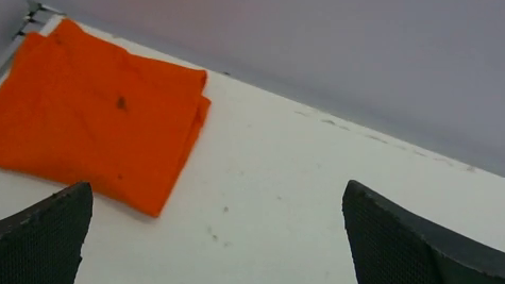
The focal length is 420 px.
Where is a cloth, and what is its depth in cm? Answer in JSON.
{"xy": [102, 115], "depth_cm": 47.9}
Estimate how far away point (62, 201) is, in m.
0.125
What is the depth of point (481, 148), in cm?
63.2
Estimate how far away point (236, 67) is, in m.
0.616
